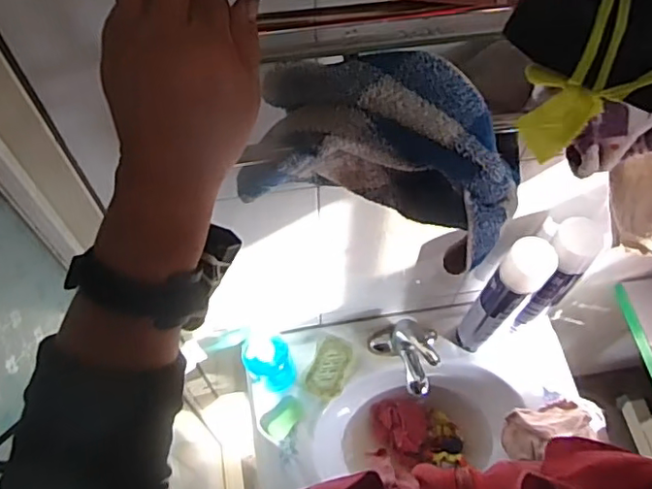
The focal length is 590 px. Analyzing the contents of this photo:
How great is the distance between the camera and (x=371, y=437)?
1058 millimetres

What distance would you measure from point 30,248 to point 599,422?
2.997 ft

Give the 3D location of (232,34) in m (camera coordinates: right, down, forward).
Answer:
(-0.049, -0.111, 0.313)

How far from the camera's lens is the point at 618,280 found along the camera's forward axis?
1122mm

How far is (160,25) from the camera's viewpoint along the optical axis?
0.989 feet

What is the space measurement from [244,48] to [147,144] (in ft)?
0.237

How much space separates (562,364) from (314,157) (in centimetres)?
80.7

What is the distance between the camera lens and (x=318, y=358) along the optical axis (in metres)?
1.045

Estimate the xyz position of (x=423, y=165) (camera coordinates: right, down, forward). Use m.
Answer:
(0.071, -0.058, 0.434)

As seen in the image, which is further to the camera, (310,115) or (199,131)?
(310,115)

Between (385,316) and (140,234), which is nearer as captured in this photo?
(140,234)

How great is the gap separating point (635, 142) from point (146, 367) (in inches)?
17.13

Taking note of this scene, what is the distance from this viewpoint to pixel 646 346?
106.2 cm

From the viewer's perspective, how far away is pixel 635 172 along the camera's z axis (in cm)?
63.4

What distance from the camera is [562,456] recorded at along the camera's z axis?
356mm

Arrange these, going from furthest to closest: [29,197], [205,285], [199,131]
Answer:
[29,197], [205,285], [199,131]

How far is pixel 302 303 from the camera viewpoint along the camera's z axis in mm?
1053

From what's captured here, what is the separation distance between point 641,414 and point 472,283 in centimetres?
85.1

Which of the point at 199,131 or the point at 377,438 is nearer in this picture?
the point at 199,131

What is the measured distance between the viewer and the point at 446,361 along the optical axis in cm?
106.0

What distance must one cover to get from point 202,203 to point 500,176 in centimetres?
23.5

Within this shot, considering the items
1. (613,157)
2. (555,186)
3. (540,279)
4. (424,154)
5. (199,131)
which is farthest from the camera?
(555,186)

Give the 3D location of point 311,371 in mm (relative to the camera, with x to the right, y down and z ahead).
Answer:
(-25, 222, 1040)
